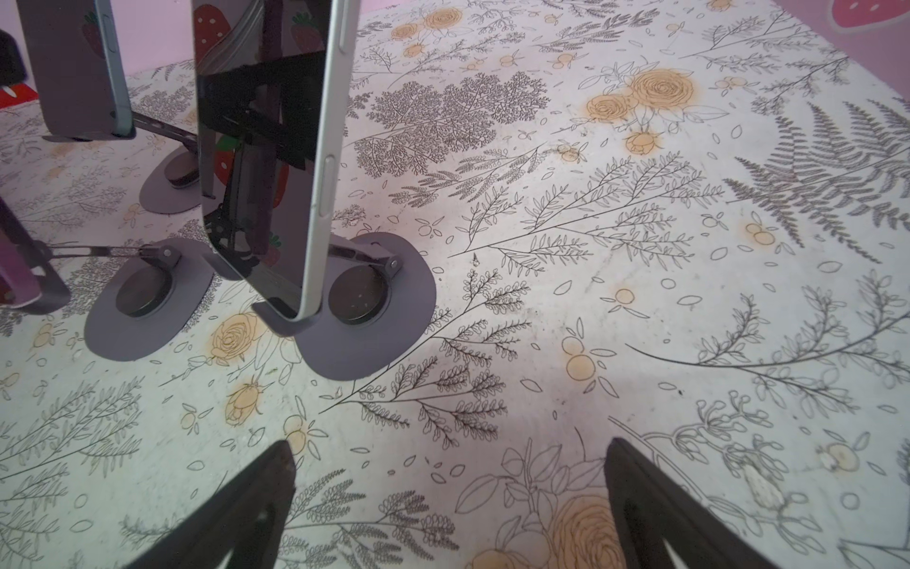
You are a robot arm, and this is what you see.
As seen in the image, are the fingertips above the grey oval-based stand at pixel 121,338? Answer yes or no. No.
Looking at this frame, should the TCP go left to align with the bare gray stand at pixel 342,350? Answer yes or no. Yes.
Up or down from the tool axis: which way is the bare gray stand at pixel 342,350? Go down.
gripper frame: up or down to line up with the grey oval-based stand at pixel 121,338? Move down.
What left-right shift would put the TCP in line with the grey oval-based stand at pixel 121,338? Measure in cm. About 20.1 centimeters left, I think.
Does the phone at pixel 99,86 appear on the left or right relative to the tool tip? Hmm, left.
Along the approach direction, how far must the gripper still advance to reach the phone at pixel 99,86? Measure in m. About 0.156 meters, forward only.
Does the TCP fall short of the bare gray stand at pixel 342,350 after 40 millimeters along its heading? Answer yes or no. Yes.
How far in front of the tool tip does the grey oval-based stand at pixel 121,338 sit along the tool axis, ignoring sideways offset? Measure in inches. About 3.9 inches along the axis.
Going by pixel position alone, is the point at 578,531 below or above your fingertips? In the 2D image, the point at 578,531 is below the fingertips.
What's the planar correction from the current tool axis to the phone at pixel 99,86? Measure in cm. Shift 20.4 centimeters left and 9.6 centimeters up.
